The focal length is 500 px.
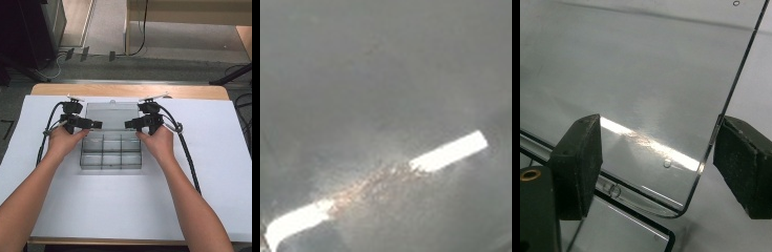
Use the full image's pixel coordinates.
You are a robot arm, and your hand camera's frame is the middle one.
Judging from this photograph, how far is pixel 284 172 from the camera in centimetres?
11.9

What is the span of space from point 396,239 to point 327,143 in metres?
0.03

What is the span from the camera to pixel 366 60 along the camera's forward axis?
15.2 cm

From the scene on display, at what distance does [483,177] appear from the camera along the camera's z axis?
0.487 ft

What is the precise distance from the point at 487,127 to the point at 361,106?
44 mm

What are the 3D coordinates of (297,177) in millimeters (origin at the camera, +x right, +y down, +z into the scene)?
(-22, 13, 119)

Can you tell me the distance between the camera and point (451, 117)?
6.15 inches

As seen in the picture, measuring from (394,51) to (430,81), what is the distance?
0.048 ft

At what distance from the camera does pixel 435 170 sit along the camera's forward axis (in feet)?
0.46

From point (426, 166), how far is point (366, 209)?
0.02 metres

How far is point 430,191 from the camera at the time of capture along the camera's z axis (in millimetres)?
136

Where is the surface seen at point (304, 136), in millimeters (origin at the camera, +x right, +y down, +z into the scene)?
(-21, 3, 125)

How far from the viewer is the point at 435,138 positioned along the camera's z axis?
147mm

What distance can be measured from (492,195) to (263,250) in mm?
67

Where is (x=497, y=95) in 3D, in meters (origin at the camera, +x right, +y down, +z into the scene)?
(0.035, -0.010, 0.167)

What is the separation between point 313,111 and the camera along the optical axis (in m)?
0.13

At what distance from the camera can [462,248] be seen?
0.447ft

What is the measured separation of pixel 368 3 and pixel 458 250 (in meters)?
0.08
